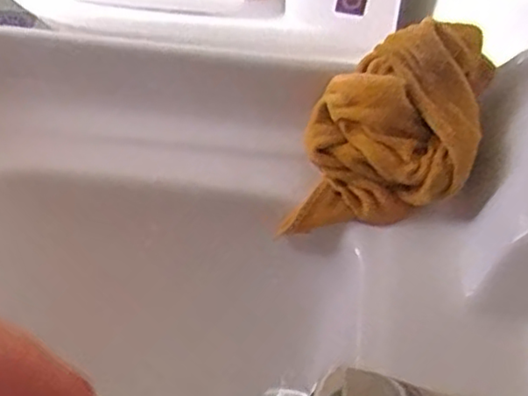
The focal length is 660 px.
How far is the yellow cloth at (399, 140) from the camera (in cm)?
41.6
